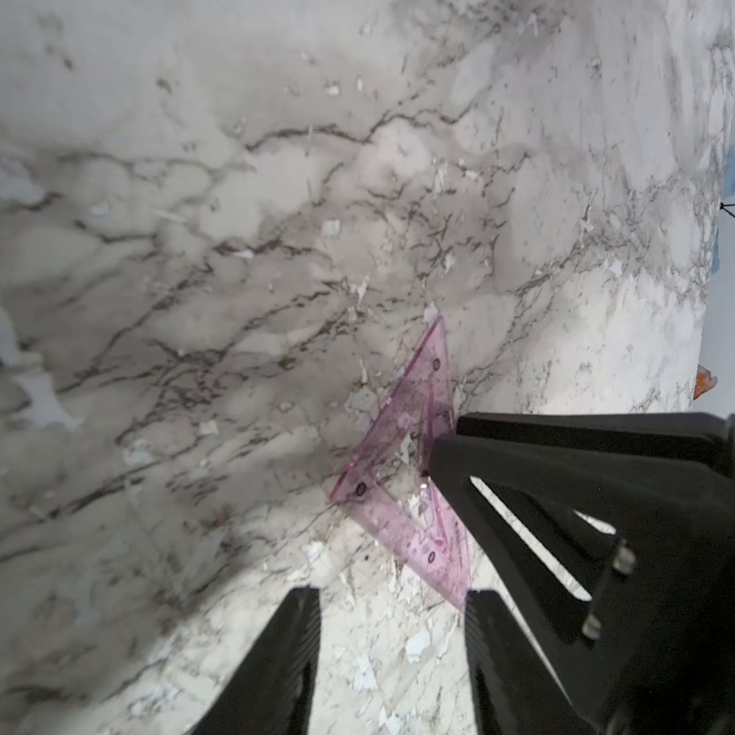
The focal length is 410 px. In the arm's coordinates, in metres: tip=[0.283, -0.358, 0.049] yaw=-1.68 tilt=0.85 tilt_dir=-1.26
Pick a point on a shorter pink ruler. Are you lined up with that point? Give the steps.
Shorter pink ruler: at (429, 539)
Where the gripper would land if lowered vertically: (305, 548)
Error right in the picture ≈ 0.056 m
Error up in the picture ≈ -0.020 m (as if seen from straight overhead; perspective puts the point's pixel above the landing spot)
Picture right, in the arm's axes = (cos(yaw), sin(yaw)) = (cos(-1.68), sin(-1.68)) = (-0.109, -0.994)
Picture up, in the arm's axes = (-sin(yaw), cos(yaw)) = (0.994, -0.109)
Move = error right × picture right + error up × picture up = 0.056 × (-0.109, -0.994) + (-0.020) × (0.994, -0.109) = (-0.026, -0.053) m
Goal = tip + move = (0.283, -0.358) + (-0.026, -0.053) = (0.257, -0.411) m
Distance to move = √((-0.026)² + (-0.053)²) = 0.059 m
Lined up (within 0.02 m)? 0.059 ≥ 0.02, so no
